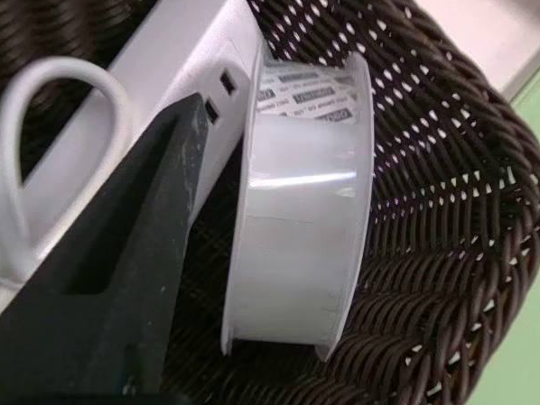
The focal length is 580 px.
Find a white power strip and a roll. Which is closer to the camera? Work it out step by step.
White power strip: at (175, 46), depth ≈ 20.4 cm
Roll: at (297, 232), depth ≈ 16.7 cm
Depths: 16.7 < 20.4
Closer: roll
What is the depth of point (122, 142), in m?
0.179
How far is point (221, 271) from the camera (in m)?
0.245
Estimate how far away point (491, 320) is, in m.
0.181
